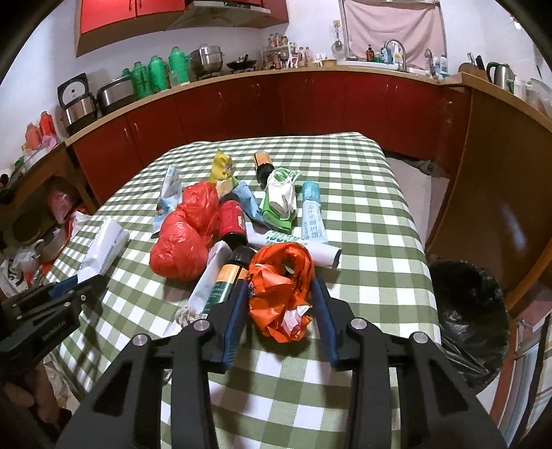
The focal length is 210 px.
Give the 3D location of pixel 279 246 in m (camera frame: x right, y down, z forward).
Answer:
(0.000, 0.008, 0.122)

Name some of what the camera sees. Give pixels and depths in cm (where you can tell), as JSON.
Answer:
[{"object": "orange bag", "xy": [281, 286], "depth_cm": 10.7}, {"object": "bin", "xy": [469, 311]}]

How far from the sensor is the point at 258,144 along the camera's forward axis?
0.386 metres

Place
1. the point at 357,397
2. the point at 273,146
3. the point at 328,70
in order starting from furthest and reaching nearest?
the point at 328,70
the point at 273,146
the point at 357,397

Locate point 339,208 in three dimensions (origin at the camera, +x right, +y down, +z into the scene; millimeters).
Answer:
(61, -25, 208)

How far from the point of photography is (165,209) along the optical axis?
0.212m

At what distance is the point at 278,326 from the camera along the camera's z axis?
10.4 centimetres

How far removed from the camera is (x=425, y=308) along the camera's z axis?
116 mm

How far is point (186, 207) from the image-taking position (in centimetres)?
15.9

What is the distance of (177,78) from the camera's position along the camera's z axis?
40.07 inches

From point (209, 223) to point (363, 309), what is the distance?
0.134 metres

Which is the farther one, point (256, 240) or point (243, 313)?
point (256, 240)

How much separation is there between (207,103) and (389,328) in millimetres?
1566

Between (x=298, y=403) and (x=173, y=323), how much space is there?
0.330ft

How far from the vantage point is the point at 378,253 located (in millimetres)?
159

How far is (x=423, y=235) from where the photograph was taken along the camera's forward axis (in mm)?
896

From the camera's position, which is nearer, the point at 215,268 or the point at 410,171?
the point at 215,268

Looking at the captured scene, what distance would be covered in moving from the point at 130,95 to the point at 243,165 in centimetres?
126.2
